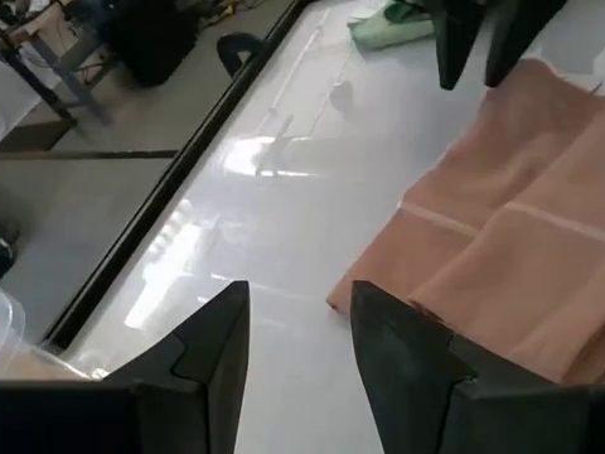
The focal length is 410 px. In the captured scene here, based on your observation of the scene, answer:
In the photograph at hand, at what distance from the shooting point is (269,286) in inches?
12.95

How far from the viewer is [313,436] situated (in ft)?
0.800

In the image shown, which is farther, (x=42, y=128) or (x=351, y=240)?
(x=42, y=128)

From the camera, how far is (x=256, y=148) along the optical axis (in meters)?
0.463

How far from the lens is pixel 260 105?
525mm

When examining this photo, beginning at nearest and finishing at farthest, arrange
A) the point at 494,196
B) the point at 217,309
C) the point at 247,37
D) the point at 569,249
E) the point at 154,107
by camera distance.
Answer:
the point at 217,309, the point at 569,249, the point at 494,196, the point at 247,37, the point at 154,107

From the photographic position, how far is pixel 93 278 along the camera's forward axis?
408mm

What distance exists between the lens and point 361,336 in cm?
9.7

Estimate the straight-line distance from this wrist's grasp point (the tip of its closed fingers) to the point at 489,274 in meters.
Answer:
0.174

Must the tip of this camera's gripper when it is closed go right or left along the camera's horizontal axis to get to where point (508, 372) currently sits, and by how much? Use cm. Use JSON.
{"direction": "right", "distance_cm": 3.0}

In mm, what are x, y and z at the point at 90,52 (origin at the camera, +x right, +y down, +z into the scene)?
(-1701, -1398, 3124)

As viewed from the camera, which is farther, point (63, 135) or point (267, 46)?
point (63, 135)

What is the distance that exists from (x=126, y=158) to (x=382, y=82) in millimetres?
2555

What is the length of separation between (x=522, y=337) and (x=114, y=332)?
1.069ft

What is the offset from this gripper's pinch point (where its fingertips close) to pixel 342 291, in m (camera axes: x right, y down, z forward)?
(0.027, 0.026, 0.182)

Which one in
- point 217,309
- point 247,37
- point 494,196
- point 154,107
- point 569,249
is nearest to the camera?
point 217,309

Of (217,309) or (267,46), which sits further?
(267,46)

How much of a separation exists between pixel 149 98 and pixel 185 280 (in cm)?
318.8

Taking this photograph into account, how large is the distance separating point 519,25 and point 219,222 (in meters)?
0.287

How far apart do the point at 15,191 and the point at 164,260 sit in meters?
3.484

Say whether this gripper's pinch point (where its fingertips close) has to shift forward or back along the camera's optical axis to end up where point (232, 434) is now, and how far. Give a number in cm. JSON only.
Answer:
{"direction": "back", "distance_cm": 3.2}

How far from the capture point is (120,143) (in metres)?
2.859

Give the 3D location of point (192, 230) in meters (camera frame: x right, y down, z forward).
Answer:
(-0.114, 0.003, 0.413)

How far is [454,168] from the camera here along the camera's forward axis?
0.313 meters

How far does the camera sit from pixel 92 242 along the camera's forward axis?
2.170 meters

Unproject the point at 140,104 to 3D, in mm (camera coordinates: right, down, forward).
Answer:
(-1304, -987, 3179)

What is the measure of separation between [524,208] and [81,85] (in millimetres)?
3708
